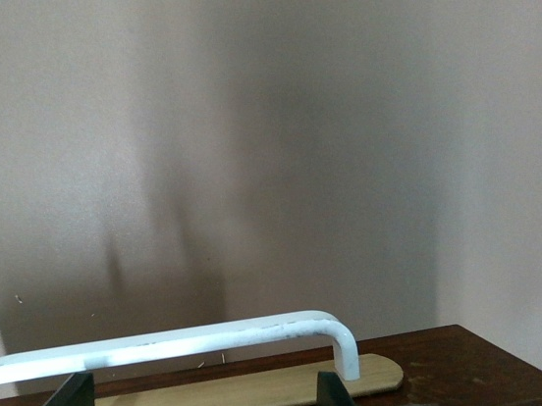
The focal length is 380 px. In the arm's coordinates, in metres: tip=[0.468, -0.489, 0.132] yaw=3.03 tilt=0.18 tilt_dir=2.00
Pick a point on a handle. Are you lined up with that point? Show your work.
Handle: pixel (158, 344)
Spot straight below the gripper: (200, 276)
Error right in the image ≈ -0.019 m
Error up in the image ≈ 0.020 m (measured in the arm's xy plane; from this camera angle, the point appears below the landing spot)
Image right, in the arm's axes = (cos(yaw), sin(yaw)) = (cos(3.03), sin(3.03)) = (-0.994, 0.111)
Image up, in the arm's axes = (-sin(yaw), cos(yaw)) = (-0.111, -0.994)
Move = error right · image right + error up · image up = -0.019 · (-0.994, 0.111) + 0.020 · (-0.111, -0.994) = (0.017, -0.022) m
New position = tip + move = (0.468, -0.489) + (0.017, -0.022) = (0.485, -0.511) m
Length of the move = √(0.017² + (-0.022)²) = 0.028 m
Lined up (within 0.02 m)? 0.028 ≥ 0.02, so no
